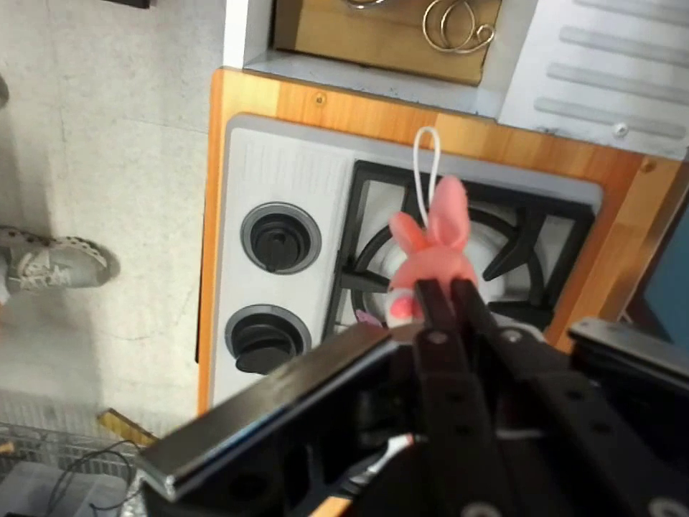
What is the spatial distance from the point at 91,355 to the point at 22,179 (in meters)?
0.406

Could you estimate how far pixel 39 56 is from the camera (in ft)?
2.794

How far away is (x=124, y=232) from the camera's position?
1005 mm

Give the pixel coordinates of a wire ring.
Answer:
(454, 32)

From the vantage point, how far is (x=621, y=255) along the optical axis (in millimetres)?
322

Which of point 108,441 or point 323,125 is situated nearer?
point 323,125

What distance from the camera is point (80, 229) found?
1.008 metres

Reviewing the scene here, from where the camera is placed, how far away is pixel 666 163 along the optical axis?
0.955 ft

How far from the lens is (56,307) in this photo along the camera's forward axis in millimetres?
1107

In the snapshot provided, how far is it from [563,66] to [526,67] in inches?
0.75

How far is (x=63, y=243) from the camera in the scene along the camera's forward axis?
1000 millimetres

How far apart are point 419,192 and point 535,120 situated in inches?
2.98

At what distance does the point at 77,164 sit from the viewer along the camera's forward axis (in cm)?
94.2

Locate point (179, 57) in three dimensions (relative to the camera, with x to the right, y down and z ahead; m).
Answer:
(-0.260, -0.318, 0.842)

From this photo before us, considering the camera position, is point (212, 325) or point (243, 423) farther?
point (212, 325)

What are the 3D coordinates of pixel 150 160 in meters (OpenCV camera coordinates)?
(-0.337, -0.171, 0.930)

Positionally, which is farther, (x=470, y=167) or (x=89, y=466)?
(x=89, y=466)

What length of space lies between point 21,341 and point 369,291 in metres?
1.111
